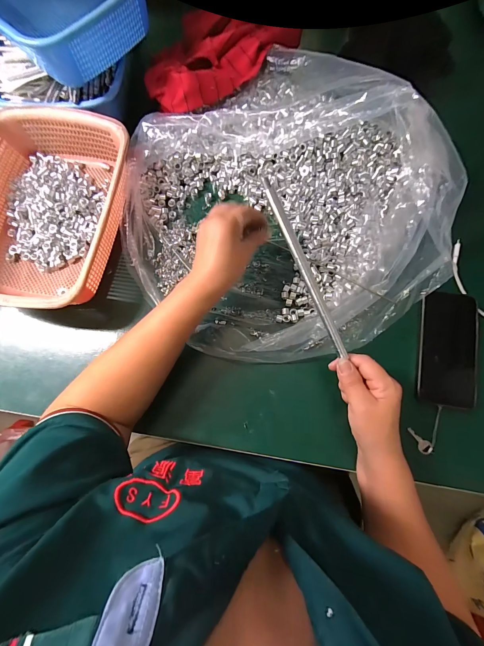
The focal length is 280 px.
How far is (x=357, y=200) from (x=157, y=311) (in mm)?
333

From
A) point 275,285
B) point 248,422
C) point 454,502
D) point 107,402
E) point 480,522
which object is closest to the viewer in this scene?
point 107,402

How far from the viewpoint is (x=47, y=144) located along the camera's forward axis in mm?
450

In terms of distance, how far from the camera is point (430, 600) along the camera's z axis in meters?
0.198

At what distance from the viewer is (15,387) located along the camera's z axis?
0.393 meters

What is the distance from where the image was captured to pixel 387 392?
0.316 metres

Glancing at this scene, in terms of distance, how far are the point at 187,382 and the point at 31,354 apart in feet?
0.759

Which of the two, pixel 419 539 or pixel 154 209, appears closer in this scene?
pixel 419 539

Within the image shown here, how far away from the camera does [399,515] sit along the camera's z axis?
0.313m

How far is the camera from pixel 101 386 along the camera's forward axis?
304mm

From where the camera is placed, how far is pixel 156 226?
17.30 inches

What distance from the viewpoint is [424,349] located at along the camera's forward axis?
15.44 inches

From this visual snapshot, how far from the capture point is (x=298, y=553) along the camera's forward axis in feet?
0.620

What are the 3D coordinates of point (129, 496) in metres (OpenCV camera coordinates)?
(-0.083, 0.128, 0.208)

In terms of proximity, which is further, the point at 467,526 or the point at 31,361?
the point at 467,526

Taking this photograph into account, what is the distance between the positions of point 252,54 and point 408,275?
1.320 feet

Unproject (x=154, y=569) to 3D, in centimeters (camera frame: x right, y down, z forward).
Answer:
(-4.5, 12.5, 14.3)

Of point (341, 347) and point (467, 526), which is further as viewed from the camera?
point (467, 526)

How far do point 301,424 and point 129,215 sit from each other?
0.393 m

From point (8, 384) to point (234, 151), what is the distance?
479mm

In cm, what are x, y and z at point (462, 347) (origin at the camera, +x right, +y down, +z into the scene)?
(30.7, 3.3, 39.1)

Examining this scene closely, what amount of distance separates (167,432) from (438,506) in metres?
1.139

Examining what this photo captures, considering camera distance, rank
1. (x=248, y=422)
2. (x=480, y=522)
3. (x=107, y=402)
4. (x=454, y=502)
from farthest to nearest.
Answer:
(x=454, y=502) > (x=480, y=522) > (x=248, y=422) > (x=107, y=402)
